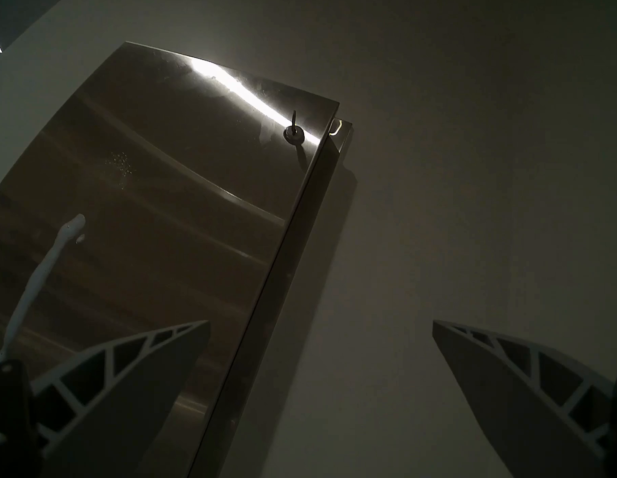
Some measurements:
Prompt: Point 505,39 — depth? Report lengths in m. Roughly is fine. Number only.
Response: 0.59

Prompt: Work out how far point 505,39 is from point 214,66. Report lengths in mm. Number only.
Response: 583

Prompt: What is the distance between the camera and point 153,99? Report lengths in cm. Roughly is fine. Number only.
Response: 36

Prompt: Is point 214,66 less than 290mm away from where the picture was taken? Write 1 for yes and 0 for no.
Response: 0

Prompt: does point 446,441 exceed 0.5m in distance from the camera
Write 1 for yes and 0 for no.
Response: 0

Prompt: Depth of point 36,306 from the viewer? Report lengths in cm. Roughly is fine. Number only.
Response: 26

